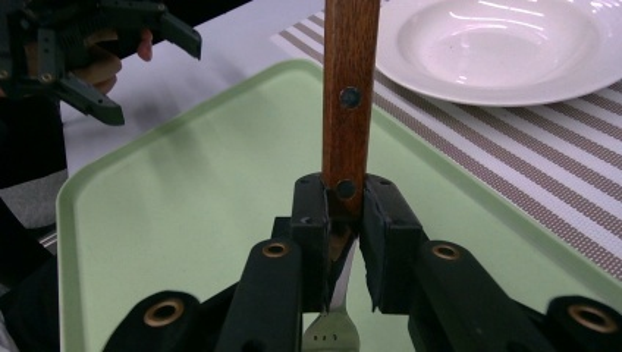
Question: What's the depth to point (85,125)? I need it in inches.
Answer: It's roughly 14.6 inches from the lens.

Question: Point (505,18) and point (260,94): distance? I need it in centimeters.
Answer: About 24.9 centimeters, straight-line.

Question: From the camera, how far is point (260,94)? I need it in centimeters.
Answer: That's 32.8 centimeters.

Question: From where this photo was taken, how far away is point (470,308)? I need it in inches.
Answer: Its depth is about 2.0 inches.

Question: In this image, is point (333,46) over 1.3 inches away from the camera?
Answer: yes

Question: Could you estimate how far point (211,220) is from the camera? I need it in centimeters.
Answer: 24.1 centimeters from the camera.

